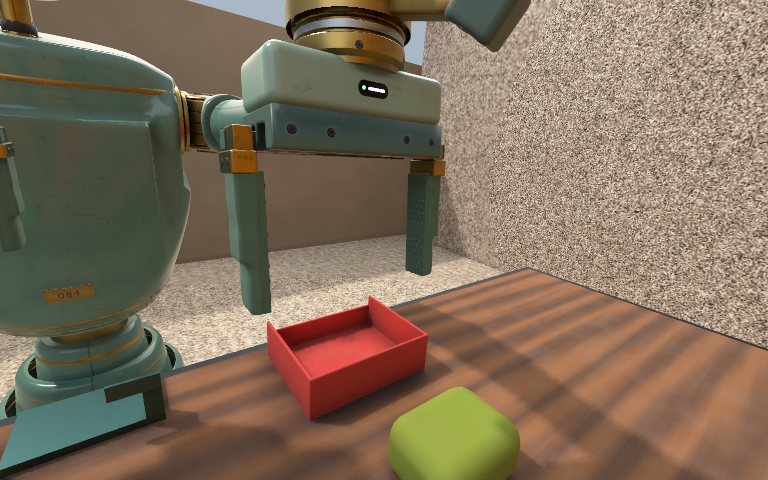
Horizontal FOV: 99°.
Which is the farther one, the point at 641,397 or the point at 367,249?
the point at 367,249

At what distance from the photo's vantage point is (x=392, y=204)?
4036 mm

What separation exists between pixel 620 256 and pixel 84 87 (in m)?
2.882

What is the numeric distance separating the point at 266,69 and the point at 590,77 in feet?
9.711

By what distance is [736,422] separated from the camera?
0.372 m

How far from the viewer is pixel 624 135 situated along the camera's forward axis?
7.469 feet

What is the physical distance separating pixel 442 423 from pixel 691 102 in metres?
2.685

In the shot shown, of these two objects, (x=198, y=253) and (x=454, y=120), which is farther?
(x=454, y=120)

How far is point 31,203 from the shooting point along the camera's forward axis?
48.7 cm

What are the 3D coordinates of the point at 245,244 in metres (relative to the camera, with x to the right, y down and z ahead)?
(-0.068, 0.002, 0.162)

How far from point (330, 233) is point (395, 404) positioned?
331.6 centimetres

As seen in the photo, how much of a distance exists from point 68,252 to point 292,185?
9.092 ft

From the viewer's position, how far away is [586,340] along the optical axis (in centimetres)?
52.0

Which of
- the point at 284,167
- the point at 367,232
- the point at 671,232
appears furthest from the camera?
the point at 367,232

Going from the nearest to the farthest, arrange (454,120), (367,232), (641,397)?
(641,397)
(454,120)
(367,232)

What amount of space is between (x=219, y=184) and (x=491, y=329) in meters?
2.858

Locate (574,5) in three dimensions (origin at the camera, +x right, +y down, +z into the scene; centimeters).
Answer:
(141.0, -173.5, 243.4)

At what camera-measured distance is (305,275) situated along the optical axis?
2.745 meters

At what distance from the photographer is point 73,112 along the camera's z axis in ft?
1.595

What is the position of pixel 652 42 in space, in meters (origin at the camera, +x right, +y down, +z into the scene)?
(1.718, -1.264, 2.105)

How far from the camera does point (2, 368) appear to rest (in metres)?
1.477

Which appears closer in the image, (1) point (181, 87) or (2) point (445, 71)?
(1) point (181, 87)

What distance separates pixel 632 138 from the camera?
224.2cm
